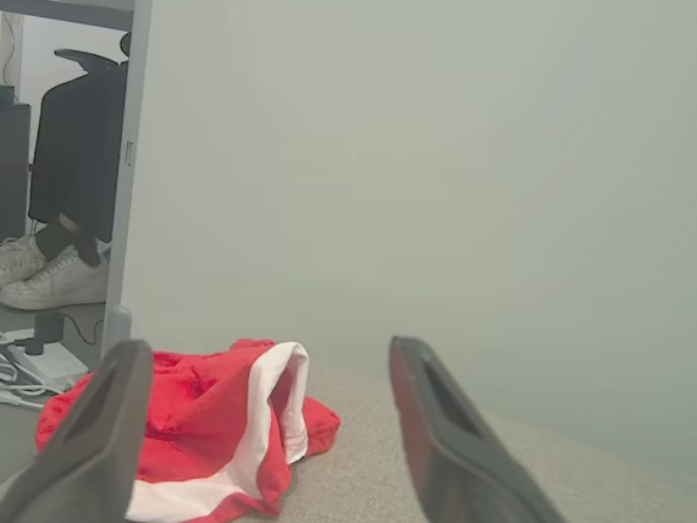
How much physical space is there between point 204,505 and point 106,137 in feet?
4.675

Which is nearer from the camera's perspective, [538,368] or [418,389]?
[418,389]

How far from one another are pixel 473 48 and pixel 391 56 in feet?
0.321

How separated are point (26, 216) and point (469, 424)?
5.818ft

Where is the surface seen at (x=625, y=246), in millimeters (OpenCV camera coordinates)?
(330, -16, 758)

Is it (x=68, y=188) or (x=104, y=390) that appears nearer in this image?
(x=104, y=390)

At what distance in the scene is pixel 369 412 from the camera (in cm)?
48.9

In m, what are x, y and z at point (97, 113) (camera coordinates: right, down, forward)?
(-0.675, -0.399, 1.568)

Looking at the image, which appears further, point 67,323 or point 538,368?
point 67,323

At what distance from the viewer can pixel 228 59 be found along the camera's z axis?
82.3cm

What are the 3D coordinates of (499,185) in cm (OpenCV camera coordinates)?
(18.5, -9.3, 77.7)

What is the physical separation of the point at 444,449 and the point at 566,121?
2.423ft

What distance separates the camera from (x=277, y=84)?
2.674ft

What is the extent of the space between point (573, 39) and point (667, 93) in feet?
0.396

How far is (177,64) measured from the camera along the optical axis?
84.0cm

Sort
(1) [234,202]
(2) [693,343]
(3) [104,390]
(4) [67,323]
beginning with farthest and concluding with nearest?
(4) [67,323]
(1) [234,202]
(2) [693,343]
(3) [104,390]

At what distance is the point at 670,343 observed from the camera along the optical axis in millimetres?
763

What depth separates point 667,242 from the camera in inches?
29.43

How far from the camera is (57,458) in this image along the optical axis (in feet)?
0.245

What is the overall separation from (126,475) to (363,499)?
31.0cm

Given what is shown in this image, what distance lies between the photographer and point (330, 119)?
808 millimetres

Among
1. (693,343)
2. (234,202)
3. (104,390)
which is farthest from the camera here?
(234,202)

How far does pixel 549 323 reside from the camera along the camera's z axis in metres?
0.790
